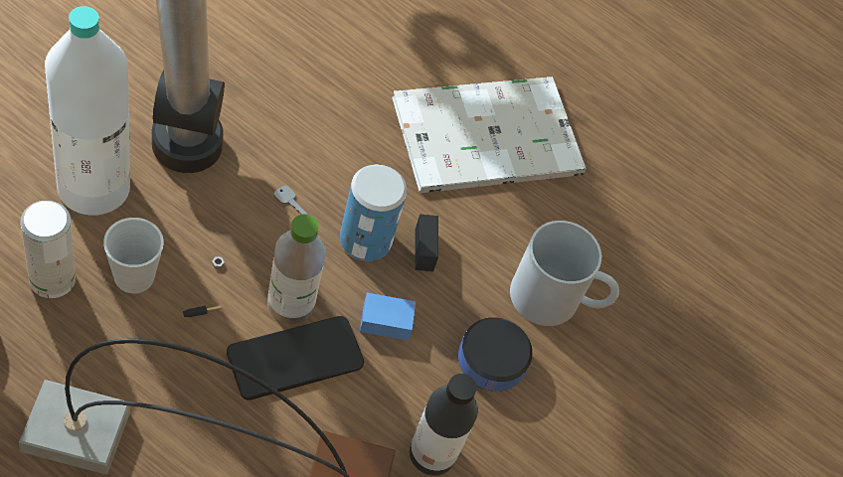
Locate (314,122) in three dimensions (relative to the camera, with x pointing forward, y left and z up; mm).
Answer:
(1768, 140, 152)

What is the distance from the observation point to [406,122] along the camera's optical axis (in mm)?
1777

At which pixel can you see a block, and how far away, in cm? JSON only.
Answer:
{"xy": [388, 316], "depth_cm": 160.2}

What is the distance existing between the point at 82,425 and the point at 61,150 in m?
0.318

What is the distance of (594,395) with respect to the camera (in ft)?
5.328

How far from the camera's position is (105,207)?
5.350 ft

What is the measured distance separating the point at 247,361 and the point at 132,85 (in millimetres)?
426

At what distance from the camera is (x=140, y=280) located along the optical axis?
156.0cm

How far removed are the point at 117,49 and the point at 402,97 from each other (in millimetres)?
452

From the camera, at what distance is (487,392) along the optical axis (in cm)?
160.1

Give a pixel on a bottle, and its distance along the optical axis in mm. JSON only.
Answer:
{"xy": [444, 425], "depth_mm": 1428}

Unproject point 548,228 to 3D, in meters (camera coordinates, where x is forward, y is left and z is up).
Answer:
(1.624, -0.152, 0.013)

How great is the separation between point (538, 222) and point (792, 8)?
0.597m

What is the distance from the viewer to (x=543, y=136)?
5.918 feet

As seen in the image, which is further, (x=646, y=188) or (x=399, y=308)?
(x=646, y=188)

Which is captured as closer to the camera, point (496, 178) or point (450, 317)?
point (450, 317)

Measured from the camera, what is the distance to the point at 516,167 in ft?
5.803

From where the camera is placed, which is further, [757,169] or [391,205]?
[757,169]

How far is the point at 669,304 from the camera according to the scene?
171.2cm
